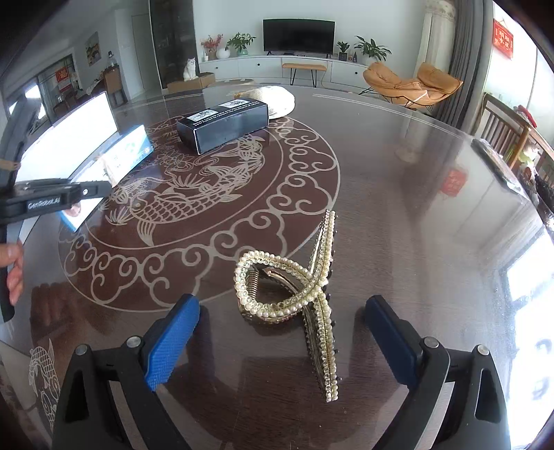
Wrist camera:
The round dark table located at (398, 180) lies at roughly 190 mm from the camera.
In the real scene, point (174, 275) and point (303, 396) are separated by 108 mm, point to point.
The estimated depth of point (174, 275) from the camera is 129 mm.
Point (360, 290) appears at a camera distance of 123 mm.
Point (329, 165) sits 199 mm from the camera.
